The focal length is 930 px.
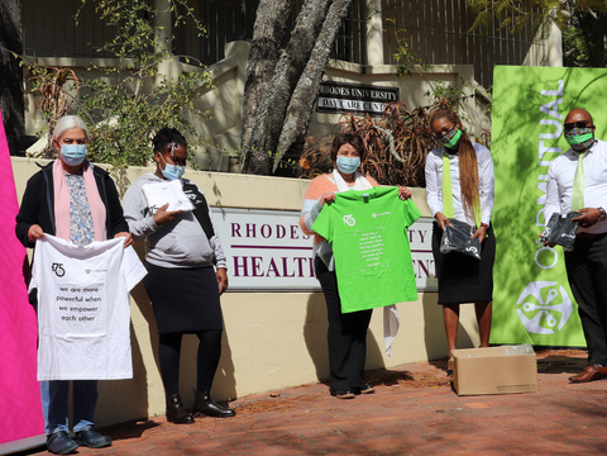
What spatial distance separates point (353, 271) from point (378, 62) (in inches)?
311

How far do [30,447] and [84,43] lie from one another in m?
9.16

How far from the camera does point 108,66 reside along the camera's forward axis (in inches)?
442

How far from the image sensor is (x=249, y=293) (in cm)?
716

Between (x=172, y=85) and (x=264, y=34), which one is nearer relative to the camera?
(x=172, y=85)

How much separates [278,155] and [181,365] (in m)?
3.12

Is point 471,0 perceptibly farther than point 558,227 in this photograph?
Yes

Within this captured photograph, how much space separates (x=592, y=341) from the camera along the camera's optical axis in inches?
268

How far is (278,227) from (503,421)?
2572 mm

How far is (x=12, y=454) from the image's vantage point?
540 centimetres

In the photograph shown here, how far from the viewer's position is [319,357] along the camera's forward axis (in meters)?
7.67

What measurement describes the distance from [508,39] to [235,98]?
7109 millimetres

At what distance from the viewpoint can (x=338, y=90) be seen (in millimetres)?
12984

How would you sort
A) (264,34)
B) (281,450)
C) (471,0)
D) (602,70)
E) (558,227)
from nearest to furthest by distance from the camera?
(281,450), (558,227), (602,70), (264,34), (471,0)

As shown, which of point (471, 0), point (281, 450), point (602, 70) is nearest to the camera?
point (281, 450)

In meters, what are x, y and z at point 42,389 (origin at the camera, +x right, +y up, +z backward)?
(-1.59, -0.98, -5.60)

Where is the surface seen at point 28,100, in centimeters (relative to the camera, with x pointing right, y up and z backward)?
(-326, 151, -1090)

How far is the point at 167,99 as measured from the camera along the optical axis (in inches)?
306

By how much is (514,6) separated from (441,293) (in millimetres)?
5392

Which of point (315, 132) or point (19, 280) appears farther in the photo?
point (315, 132)

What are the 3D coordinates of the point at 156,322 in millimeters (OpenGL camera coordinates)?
(-1034, -661, -6477)

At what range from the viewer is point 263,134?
30.2 ft

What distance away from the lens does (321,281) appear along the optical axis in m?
6.88
